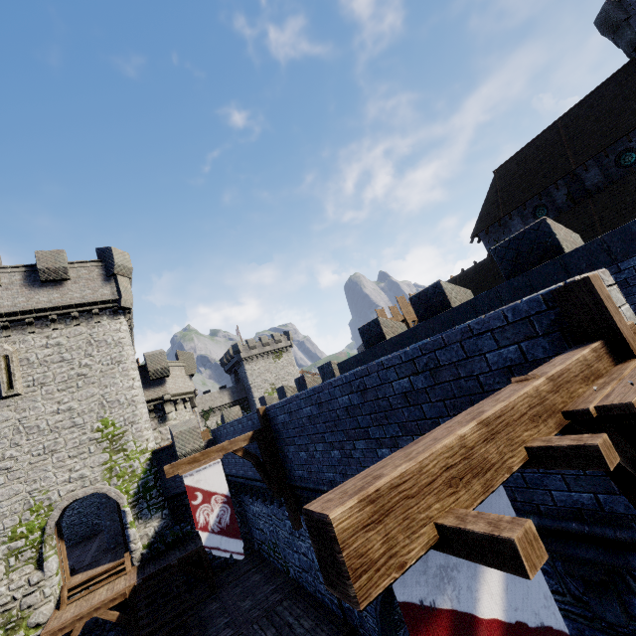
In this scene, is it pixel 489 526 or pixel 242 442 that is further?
pixel 242 442

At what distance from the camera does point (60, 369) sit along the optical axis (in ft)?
57.0

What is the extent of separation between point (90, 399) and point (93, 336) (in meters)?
3.68

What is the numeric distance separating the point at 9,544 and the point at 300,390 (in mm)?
14693

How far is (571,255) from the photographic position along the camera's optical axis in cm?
614

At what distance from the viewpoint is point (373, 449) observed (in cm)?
645

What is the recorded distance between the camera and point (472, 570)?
186 cm

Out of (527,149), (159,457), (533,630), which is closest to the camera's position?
(533,630)

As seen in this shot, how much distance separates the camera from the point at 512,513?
215cm

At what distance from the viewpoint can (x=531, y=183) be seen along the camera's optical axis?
27.9 meters

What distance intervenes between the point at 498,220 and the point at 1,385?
124 feet

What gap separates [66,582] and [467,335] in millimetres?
21932

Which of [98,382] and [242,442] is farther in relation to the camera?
[98,382]

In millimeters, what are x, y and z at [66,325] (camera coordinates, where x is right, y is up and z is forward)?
(-14445, -427, 18234)

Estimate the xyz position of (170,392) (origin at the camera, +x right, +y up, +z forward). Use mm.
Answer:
(-10905, -5471, 23500)

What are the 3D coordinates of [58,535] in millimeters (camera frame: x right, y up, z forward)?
(-12928, -10802, 15820)

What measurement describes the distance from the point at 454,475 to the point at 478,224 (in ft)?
117

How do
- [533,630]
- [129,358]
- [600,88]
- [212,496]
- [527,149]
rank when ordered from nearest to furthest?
[533,630], [212,496], [129,358], [600,88], [527,149]

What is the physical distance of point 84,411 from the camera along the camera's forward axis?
17.2 meters

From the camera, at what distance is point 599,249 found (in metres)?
5.78

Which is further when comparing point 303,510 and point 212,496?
point 212,496

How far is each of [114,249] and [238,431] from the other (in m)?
14.4

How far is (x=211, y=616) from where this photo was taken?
42.3 feet
